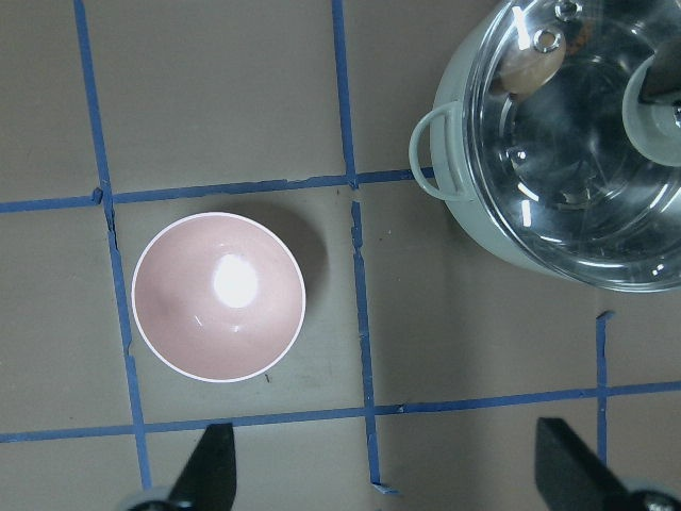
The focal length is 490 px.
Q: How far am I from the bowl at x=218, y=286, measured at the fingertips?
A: 347 mm.
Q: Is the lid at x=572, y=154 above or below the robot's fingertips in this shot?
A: Above.
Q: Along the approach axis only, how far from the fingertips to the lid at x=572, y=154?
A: 287 mm.
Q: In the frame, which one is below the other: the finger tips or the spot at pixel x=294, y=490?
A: The spot at pixel x=294, y=490.
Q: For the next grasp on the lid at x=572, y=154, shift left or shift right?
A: Right.
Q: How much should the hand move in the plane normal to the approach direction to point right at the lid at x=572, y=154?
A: 186 mm right, 116 mm up.
